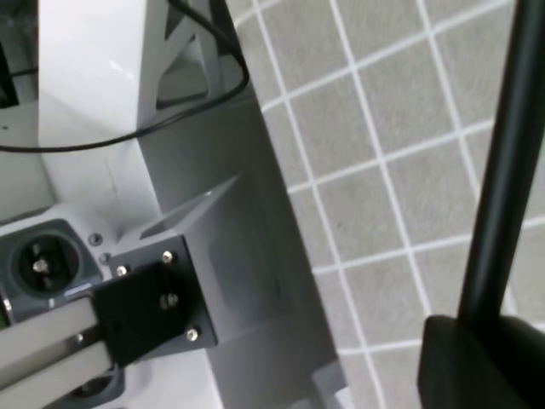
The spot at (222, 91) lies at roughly 51.7cm from the camera.
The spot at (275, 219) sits 57.3cm from the camera.
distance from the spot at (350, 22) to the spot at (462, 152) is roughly 8.7cm
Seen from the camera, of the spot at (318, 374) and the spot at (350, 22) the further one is the spot at (318, 374).
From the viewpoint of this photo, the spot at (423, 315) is 27.7cm away.
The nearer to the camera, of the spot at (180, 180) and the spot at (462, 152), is the spot at (462, 152).
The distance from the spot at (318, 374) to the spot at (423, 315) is 32.1cm.
